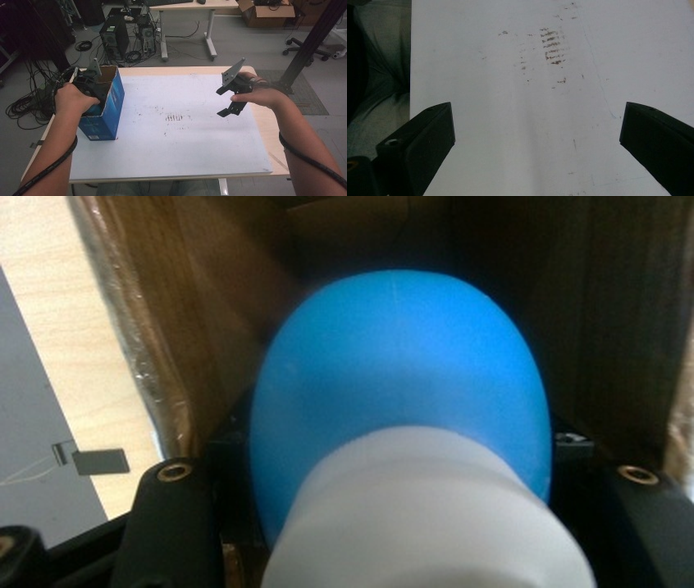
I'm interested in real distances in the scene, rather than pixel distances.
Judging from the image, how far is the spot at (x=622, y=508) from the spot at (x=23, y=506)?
1.546 m
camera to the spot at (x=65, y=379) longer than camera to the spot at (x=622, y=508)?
yes
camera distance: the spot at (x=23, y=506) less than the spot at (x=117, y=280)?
no
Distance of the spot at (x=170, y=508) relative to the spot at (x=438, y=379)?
0.056 m
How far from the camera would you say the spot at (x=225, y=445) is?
0.078 m
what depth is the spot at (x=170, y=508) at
0.064 m
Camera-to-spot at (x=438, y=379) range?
0.070 m
